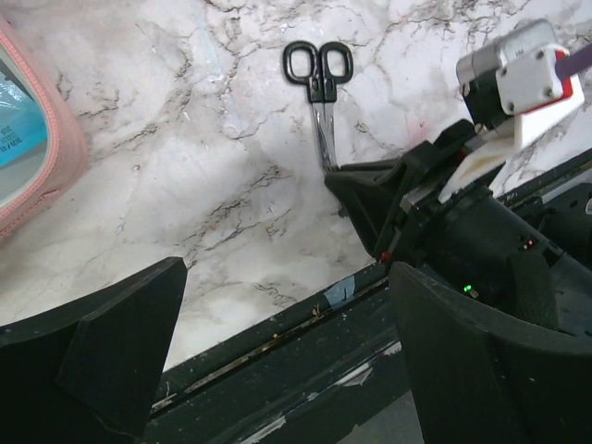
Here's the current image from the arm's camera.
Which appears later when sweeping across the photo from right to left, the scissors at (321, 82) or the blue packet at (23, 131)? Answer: the blue packet
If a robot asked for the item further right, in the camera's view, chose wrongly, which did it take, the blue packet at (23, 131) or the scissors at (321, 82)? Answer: the blue packet
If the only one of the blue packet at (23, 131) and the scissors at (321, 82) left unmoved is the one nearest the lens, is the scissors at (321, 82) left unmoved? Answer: no
